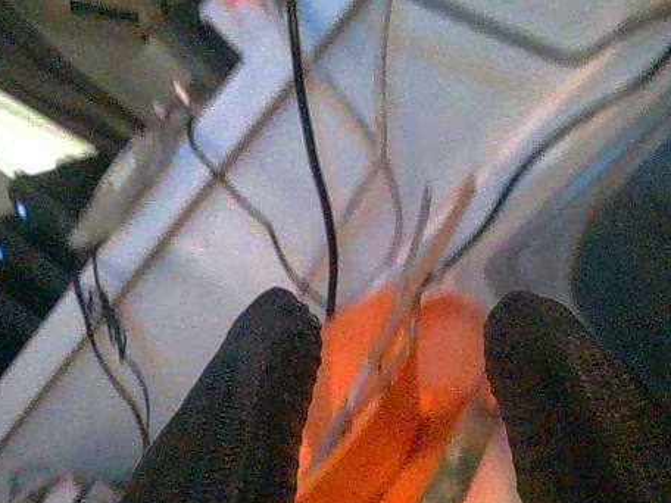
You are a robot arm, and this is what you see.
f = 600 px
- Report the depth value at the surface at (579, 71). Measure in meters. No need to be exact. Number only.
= 0.46
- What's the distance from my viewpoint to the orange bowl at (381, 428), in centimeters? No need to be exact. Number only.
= 30
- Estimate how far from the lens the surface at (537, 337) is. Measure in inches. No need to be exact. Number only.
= 3
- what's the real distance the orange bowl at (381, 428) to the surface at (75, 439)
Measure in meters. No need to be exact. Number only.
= 0.43
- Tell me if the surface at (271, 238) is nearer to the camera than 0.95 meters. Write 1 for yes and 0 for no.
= 1
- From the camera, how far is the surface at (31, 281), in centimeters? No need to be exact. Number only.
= 61
